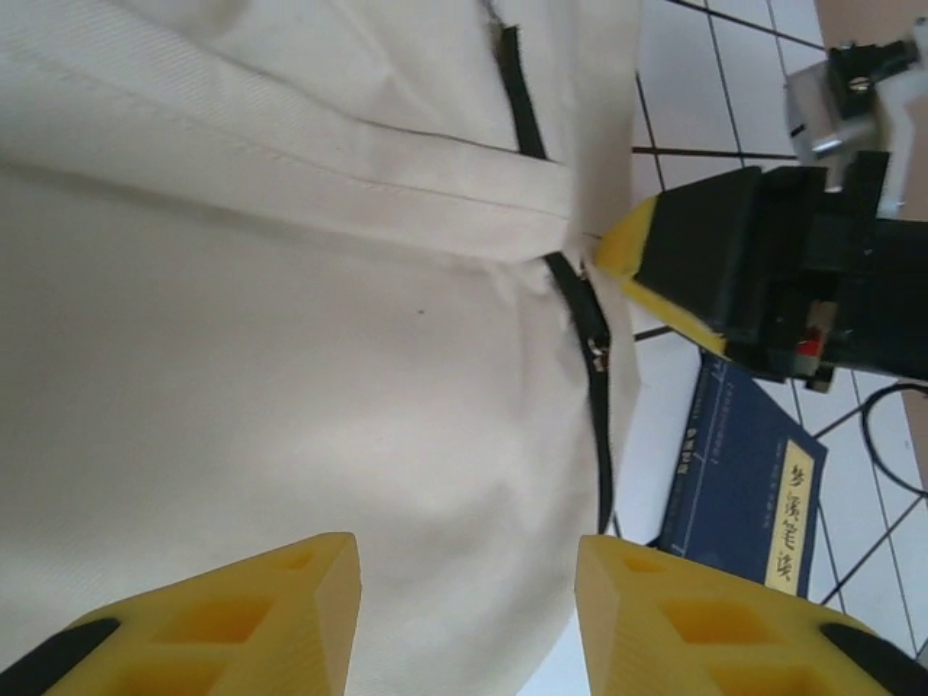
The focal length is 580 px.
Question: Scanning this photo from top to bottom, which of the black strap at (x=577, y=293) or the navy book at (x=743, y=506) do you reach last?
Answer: the navy book

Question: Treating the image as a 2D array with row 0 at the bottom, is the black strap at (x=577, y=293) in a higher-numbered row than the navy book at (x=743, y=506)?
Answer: yes

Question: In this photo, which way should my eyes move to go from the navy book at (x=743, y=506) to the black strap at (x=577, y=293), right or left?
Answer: left

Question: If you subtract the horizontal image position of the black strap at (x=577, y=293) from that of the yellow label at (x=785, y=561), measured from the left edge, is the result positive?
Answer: yes

